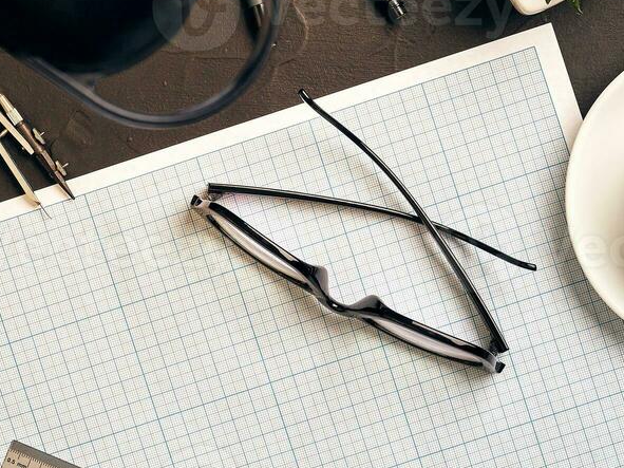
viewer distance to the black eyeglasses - 0.594 m
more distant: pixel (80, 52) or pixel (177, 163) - Pixel (177, 163)
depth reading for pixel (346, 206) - 0.604 m
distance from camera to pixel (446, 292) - 0.607 m
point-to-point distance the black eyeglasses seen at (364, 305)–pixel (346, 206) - 0.044 m
